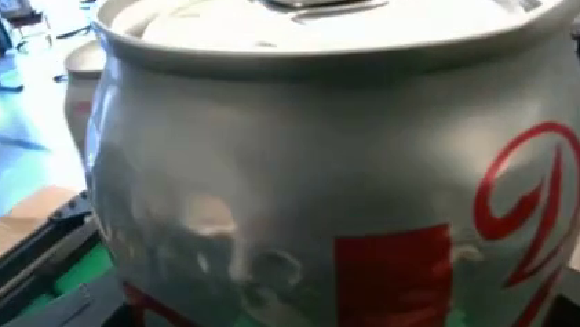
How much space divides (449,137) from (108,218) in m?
0.046

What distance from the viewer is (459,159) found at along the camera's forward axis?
0.050 metres

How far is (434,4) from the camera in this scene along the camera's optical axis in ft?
0.215

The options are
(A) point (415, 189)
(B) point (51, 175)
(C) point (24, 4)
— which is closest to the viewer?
(A) point (415, 189)

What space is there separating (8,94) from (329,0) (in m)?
4.731

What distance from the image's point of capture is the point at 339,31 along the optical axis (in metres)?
0.059

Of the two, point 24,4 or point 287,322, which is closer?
point 287,322

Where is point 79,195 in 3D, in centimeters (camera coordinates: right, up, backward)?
(-27.2, -4.1, -57.6)

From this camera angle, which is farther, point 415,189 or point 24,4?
point 24,4

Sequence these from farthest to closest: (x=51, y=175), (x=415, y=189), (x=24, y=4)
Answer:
1. (x=24, y=4)
2. (x=51, y=175)
3. (x=415, y=189)

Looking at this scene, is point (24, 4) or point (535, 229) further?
point (24, 4)

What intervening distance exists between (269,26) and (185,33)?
0.012 meters

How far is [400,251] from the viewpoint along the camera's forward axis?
5.1cm

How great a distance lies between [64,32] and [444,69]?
5091 mm

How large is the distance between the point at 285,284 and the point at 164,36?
3.8 centimetres

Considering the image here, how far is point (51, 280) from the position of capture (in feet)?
1.511

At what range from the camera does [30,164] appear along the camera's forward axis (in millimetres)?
2771

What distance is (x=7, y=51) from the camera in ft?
13.790

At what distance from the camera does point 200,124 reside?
5.3cm

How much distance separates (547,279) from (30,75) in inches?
192.41

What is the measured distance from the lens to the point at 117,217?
0.060m

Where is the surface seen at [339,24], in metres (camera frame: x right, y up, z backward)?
(0.007, 0.019, -0.062)

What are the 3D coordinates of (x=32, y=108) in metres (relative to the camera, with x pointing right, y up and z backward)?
(-2.093, 0.446, -3.641)
